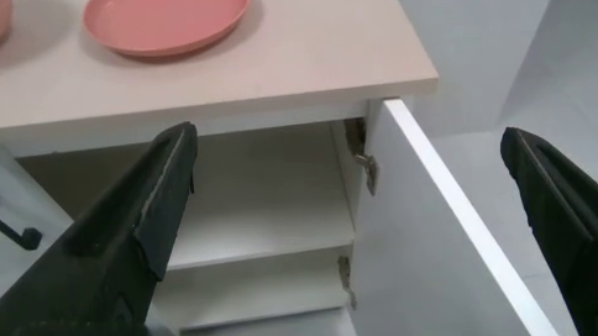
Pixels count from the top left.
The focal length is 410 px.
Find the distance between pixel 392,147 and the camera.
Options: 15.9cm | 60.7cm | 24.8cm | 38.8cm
38.8cm
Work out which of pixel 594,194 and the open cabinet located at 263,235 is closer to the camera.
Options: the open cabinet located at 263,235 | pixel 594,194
pixel 594,194
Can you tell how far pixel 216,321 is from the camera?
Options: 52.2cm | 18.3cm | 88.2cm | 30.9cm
88.2cm
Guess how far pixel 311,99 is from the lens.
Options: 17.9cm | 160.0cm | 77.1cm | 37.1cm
37.1cm
